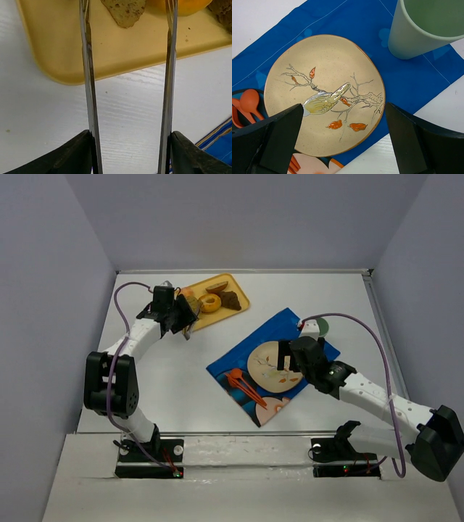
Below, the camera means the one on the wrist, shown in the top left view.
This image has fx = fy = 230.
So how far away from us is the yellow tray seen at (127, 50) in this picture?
23.9 centimeters
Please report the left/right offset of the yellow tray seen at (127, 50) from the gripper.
Left: 0.7 centimeters
